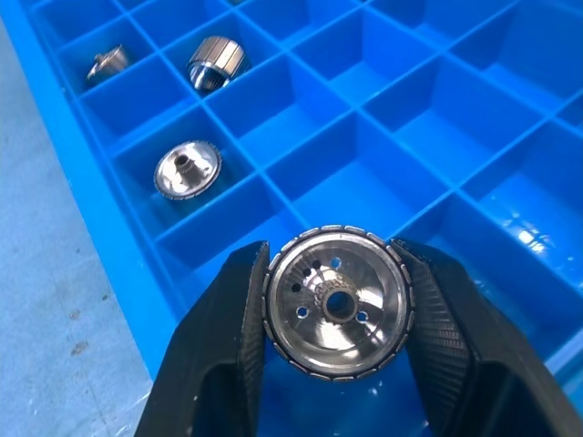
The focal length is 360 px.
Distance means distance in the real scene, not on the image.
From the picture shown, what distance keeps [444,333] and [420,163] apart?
0.080m

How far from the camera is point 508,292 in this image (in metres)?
0.126

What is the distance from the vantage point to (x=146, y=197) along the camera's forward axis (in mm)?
166

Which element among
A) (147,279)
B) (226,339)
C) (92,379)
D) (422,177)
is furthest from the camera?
(92,379)

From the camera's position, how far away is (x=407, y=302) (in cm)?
8.1

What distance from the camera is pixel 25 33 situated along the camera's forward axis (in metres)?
0.195

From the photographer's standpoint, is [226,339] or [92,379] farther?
[92,379]

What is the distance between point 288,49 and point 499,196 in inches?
4.54

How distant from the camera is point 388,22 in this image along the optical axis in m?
0.167

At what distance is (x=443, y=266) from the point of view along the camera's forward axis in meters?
0.076

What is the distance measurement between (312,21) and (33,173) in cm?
20.8

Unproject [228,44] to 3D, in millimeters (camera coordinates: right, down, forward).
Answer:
(-33, -93, 186)

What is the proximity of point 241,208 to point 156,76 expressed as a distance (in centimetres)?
10.1

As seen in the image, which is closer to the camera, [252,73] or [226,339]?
[226,339]

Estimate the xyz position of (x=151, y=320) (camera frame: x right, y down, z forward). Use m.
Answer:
(-0.041, 0.029, 0.104)

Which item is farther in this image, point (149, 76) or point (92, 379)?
point (149, 76)

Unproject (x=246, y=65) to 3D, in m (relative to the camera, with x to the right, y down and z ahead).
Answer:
(-0.025, -0.085, 0.193)

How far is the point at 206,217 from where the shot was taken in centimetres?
13.8

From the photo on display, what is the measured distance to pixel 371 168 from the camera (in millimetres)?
161

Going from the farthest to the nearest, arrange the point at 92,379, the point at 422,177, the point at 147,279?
1. the point at 92,379
2. the point at 422,177
3. the point at 147,279

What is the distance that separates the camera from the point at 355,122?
5.95 inches

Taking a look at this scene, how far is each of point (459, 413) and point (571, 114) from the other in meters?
0.137

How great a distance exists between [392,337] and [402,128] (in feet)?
0.400
